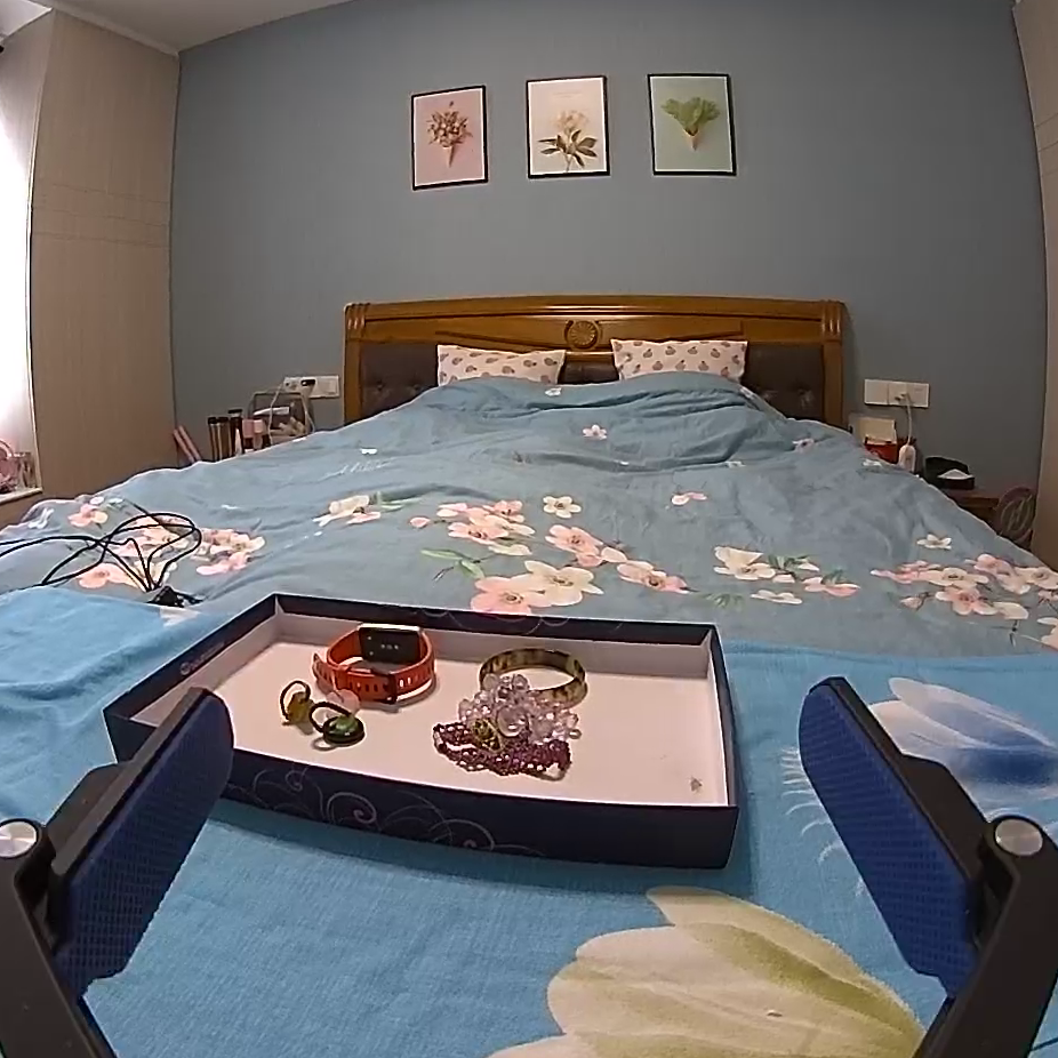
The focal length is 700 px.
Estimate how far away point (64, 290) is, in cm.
222.0
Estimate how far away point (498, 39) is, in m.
2.288
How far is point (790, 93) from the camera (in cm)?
208.8
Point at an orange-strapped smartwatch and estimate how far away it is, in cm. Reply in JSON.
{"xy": [384, 648], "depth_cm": 43.3}
